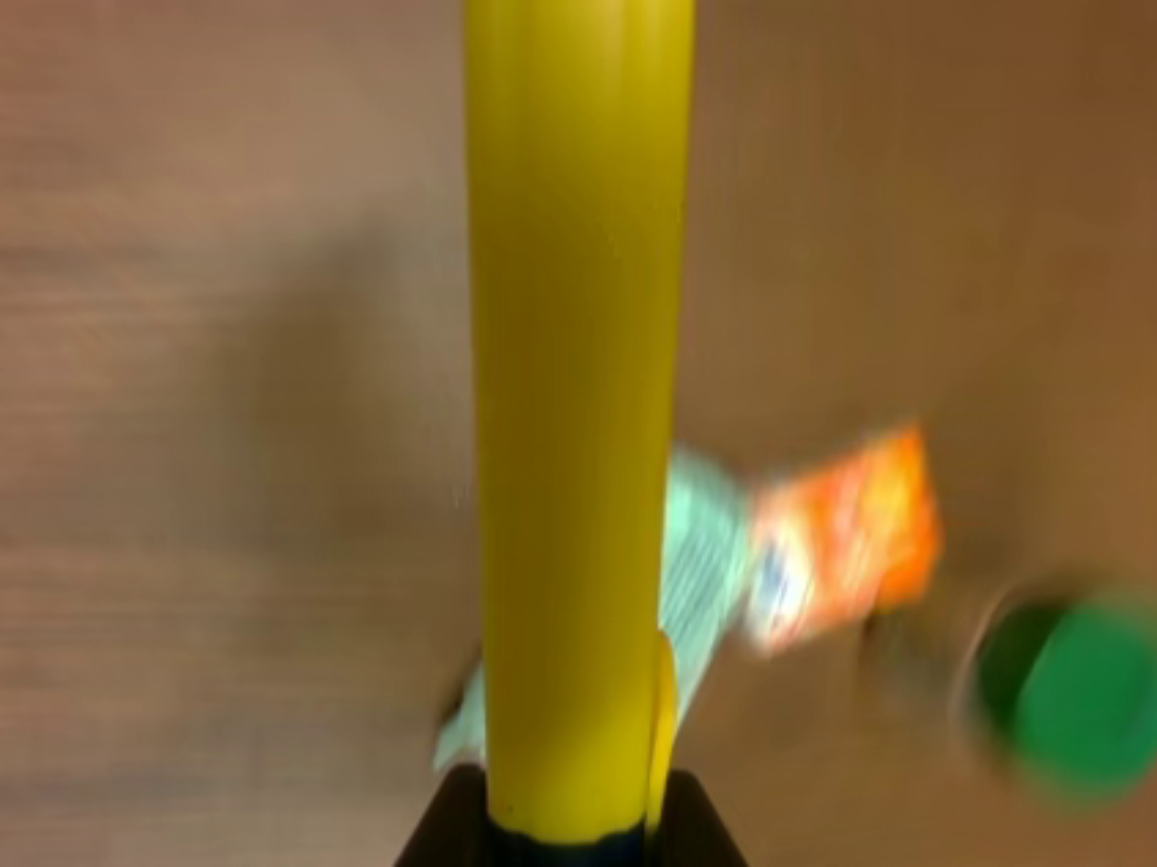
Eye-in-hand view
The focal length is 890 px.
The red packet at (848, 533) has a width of 5.5 cm.
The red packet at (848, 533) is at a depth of 31.3 cm.
